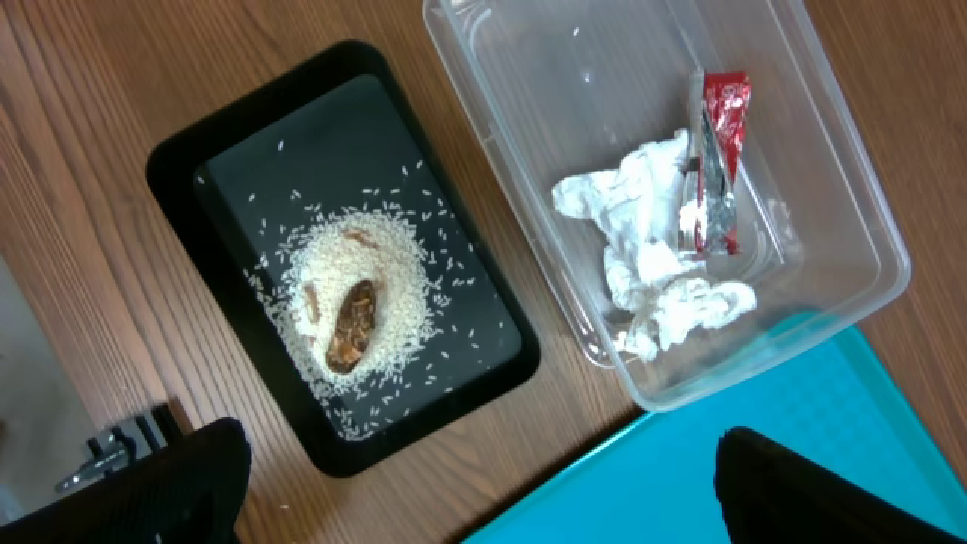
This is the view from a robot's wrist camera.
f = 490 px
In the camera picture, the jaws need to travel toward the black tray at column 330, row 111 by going up.
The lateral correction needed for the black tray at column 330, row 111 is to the left.
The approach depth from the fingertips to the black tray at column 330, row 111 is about 313 mm.
